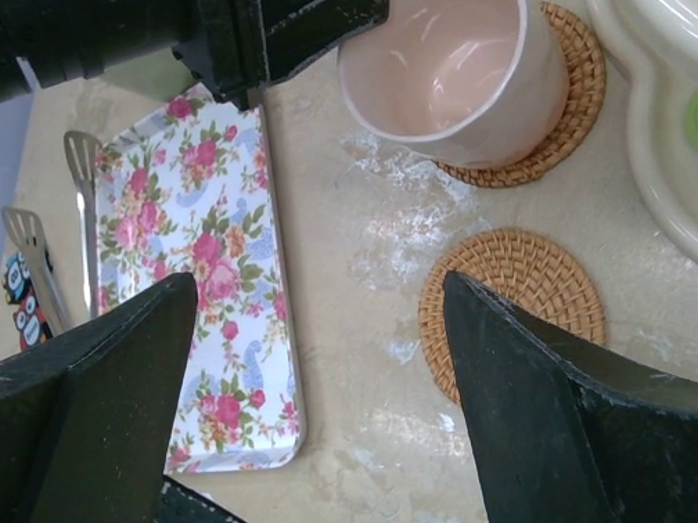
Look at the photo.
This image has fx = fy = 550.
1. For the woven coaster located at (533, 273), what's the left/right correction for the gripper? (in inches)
4.3 inches right
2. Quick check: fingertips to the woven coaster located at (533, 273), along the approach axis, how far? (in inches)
3.0 inches
